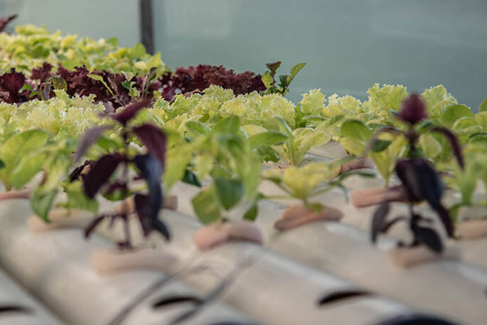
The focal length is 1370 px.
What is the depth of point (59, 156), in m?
1.216
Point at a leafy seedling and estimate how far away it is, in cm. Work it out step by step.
Pixel: (415, 180)
Opposite edges: (413, 93), (418, 243)
Size in the image = sqrt((418 - 413)^2 + (243 - 93)^2) = 150 px
True size ≈ 12.2 cm
Distance from the camera = focal length * true size / size in the image = 1370 * 12.2 / 150 = 111.4 cm
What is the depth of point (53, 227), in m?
1.198
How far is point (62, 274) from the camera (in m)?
1.116
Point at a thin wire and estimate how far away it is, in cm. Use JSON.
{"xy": [183, 316], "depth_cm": 99.8}
